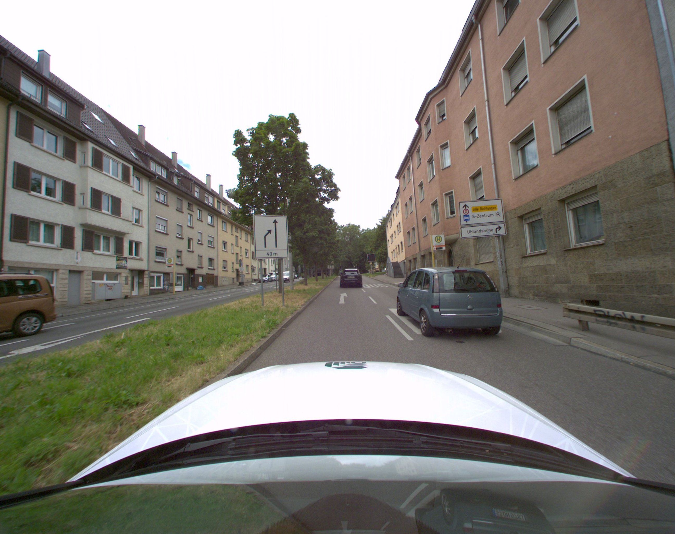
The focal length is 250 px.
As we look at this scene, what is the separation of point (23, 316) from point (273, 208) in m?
9.07

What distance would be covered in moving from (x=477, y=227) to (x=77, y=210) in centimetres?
2484

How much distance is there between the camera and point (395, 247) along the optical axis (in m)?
39.9

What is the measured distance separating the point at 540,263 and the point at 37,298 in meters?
16.0

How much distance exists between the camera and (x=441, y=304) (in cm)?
500

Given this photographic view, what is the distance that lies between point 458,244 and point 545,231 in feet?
21.4

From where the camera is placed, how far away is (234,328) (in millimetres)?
5431

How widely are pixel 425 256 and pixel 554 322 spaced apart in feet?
50.2

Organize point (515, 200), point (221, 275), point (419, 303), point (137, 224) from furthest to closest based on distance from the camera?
point (221, 275), point (137, 224), point (515, 200), point (419, 303)

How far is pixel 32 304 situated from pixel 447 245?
18528mm

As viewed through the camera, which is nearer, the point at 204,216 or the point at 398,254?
the point at 204,216

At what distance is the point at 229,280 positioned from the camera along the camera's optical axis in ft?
129

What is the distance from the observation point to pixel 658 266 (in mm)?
5507

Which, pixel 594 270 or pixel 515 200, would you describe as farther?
pixel 515 200

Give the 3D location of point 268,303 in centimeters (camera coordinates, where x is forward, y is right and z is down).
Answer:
(1067, -313, 157)

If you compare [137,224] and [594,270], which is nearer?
[594,270]

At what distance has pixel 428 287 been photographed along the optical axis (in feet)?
18.5

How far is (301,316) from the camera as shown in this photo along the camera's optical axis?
830cm

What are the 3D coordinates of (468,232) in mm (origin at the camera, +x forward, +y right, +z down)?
(10503, 5263, -1340)

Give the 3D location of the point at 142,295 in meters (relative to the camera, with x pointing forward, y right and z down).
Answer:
(22.37, -17.72, 2.59)

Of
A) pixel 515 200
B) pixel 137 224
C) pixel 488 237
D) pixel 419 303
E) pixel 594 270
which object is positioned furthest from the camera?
pixel 137 224

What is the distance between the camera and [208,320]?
22.5ft

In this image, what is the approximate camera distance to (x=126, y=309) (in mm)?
13615
